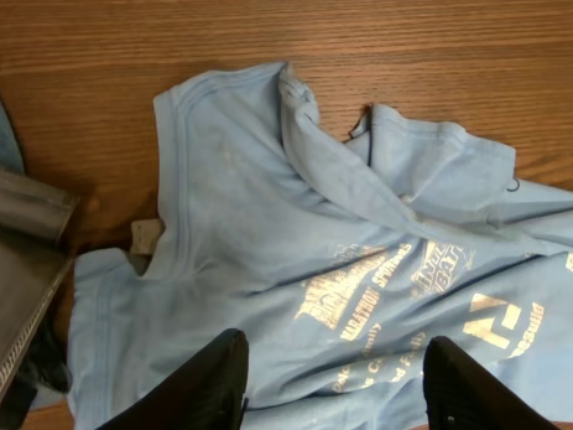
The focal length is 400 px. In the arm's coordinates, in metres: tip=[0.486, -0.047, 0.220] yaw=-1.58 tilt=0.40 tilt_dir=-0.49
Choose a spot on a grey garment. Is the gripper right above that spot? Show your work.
Grey garment: at (6, 213)
Where the gripper would land: (281, 220)
Gap right in the picture ≈ -0.157 m
Gap up in the picture ≈ 0.016 m
Picture right, in the arm's axes = (cos(yaw), sin(yaw)) = (cos(-1.58), sin(-1.58)) = (-0.009, -1.000)
Picture up, in the arm's axes = (-sin(yaw), cos(yaw)) = (1.000, -0.009)
Move = gap right × picture right + gap up × picture up = -0.157 × (-0.009, -1.000) + 0.016 × (1.000, -0.009) = (0.017, 0.157) m
Target = tip + move = (0.486, -0.047) + (0.017, 0.157) = (0.503, 0.110) m
Distance to move = √(0.017² + 0.157²) = 0.158 m
Lined up (within 0.02 m)? 0.158 ≥ 0.02, so no
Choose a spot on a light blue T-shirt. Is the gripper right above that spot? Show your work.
Light blue T-shirt: at (360, 245)
Where the gripper would land: (281, 220)
Gap right in the picture ≈ 0.064 m
Gap up in the picture ≈ -0.021 m
Picture right, in the arm's axes = (cos(yaw), sin(yaw)) = (cos(-1.58), sin(-1.58)) = (-0.009, -1.000)
Picture up, in the arm's axes = (-sin(yaw), cos(yaw)) = (1.000, -0.009)
Move = gap right × picture right + gap up × picture up = 0.064 × (-0.009, -1.000) + (-0.021) × (1.000, -0.009) = (-0.022, -0.064) m
Target = tip + move = (0.486, -0.047) + (-0.022, -0.064) = (0.464, -0.111) m
Distance to move = √((-0.022)² + (-0.064)²) = 0.068 m
Lined up (within 0.02 m)? 0.068 ≥ 0.02, so no
